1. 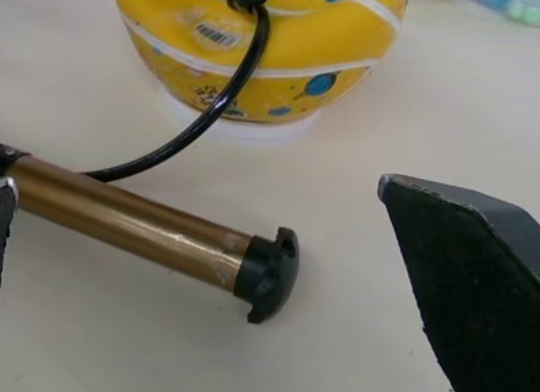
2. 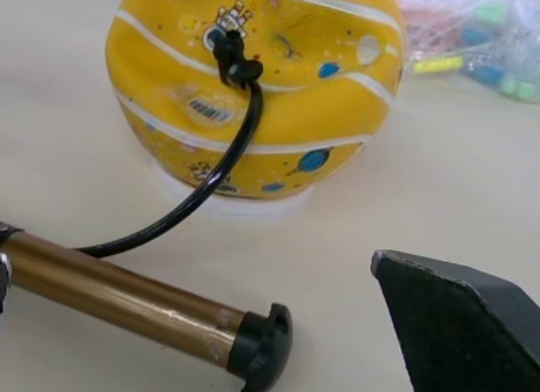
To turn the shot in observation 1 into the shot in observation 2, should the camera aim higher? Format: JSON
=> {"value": "yes"}
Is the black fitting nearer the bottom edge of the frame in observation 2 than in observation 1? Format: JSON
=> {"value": "yes"}
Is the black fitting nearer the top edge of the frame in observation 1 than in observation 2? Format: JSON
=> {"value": "yes"}
